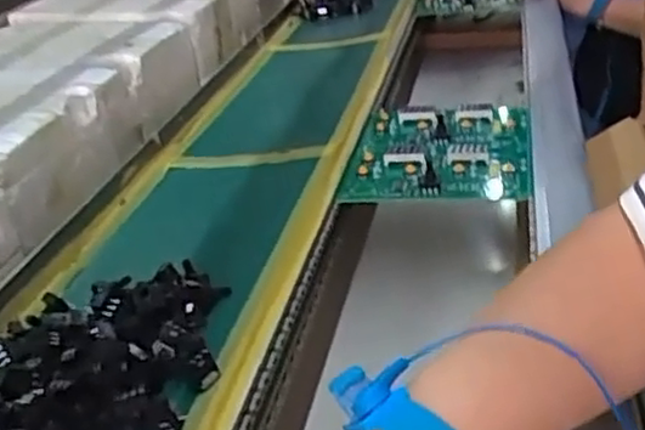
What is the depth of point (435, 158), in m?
0.751
